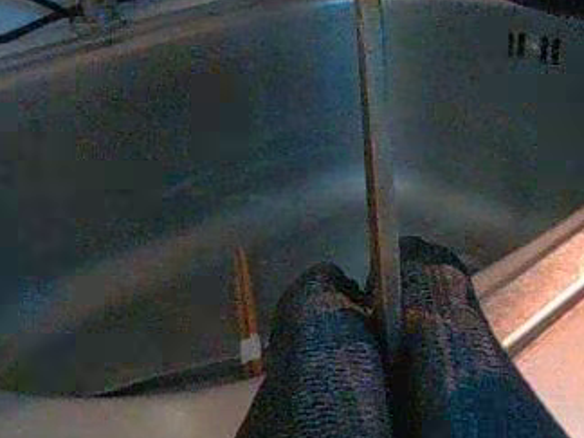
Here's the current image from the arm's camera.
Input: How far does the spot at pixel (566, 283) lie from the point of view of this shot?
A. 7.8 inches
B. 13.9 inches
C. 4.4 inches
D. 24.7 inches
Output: A. 7.8 inches
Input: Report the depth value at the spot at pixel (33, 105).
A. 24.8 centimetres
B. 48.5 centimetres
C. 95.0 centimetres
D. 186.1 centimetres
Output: B. 48.5 centimetres
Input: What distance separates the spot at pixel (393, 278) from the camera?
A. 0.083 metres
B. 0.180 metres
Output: A. 0.083 metres
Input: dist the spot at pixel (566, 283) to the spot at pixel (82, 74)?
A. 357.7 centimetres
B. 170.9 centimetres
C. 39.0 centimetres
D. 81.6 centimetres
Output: C. 39.0 centimetres
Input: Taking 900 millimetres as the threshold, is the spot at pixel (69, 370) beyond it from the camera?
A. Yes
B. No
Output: B. No
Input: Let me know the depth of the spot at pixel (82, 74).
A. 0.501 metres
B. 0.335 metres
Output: A. 0.501 metres
